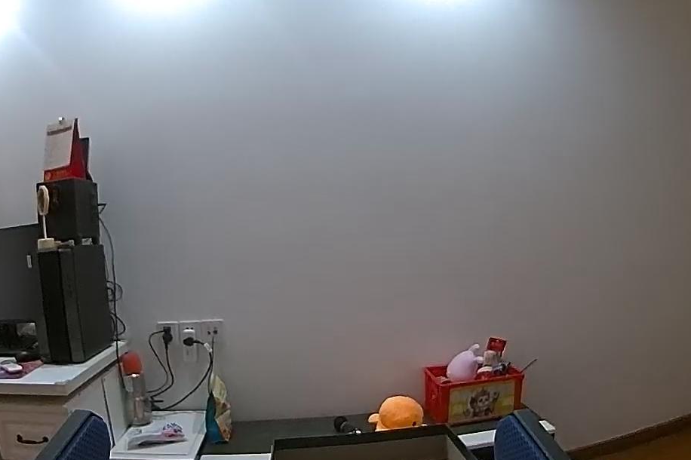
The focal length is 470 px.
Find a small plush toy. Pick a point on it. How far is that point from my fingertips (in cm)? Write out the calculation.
Where the fingertips would meet: pixel (297, 399), depth ≈ 13.1 cm
Small plush toy: pixel (399, 413), depth ≈ 137.8 cm
Ahead = object depth − fingertip depth = 137.8 − 13.1 = 124.7 cm
Right of the fingertips ≈ 31.4 cm
Down from the fingertips ≈ 38.5 cm
Distance = √(ahead² + right² + down²) = √(124.7² + 31.4² + 38.5²) = 134.2 cm
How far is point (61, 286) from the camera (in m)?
1.287
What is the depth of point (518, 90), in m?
1.599
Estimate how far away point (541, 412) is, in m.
1.690
